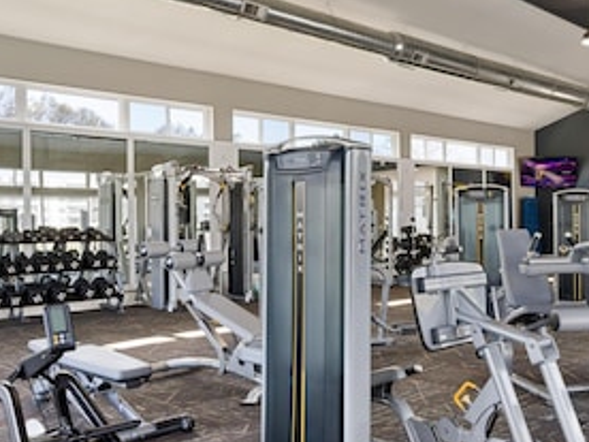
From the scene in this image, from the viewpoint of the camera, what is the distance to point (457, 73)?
1087 cm

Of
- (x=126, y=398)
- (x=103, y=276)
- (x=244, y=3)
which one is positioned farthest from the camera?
(x=103, y=276)

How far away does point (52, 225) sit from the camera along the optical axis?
30.8ft

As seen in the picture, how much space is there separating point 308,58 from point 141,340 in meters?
5.66

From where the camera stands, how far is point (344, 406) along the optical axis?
9.00 feet

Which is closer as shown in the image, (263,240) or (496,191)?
(263,240)

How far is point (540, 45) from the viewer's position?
11472mm

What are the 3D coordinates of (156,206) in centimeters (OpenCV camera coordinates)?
(-186, -20, 945)

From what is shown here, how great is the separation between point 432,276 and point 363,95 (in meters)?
10.1

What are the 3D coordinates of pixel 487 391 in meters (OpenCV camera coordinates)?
(0.88, 0.78, 2.95)

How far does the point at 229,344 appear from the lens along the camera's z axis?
6877mm

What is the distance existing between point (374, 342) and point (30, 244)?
4980mm

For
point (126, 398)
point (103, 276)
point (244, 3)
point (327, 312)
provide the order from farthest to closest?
point (103, 276), point (244, 3), point (126, 398), point (327, 312)

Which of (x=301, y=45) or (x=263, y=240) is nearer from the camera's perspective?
(x=263, y=240)

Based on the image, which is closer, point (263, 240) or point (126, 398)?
point (263, 240)

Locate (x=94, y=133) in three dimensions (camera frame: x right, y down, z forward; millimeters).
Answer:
(-2720, -1205, 9602)

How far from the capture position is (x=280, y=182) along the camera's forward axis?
3.07 metres

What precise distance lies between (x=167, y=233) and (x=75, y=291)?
4.67 ft

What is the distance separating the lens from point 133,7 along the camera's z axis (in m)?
8.59

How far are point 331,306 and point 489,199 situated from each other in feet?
21.2

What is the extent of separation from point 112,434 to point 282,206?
3.89 ft

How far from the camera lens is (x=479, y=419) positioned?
3.04 meters

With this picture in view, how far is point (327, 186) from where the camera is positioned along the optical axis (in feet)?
9.26
